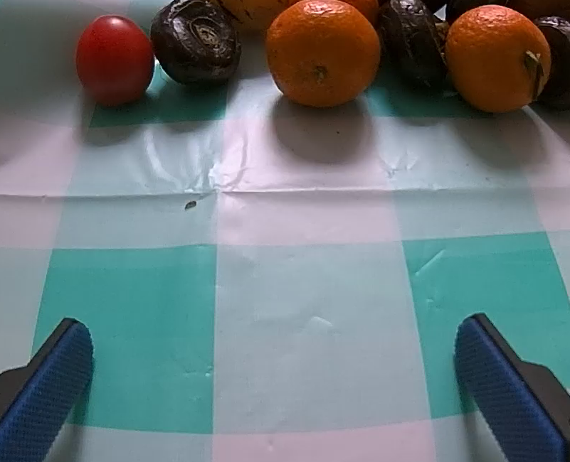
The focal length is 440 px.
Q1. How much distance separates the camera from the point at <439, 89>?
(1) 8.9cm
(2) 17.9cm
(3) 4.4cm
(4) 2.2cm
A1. (2)

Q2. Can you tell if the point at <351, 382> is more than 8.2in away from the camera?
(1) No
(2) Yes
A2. (1)

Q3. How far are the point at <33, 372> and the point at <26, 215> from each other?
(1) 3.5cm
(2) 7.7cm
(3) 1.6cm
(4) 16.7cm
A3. (2)

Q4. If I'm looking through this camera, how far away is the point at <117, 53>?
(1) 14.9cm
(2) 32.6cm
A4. (1)

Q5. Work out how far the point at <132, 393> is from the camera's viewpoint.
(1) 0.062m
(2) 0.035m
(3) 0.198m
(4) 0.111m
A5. (4)

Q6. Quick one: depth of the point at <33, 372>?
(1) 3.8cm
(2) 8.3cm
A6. (2)

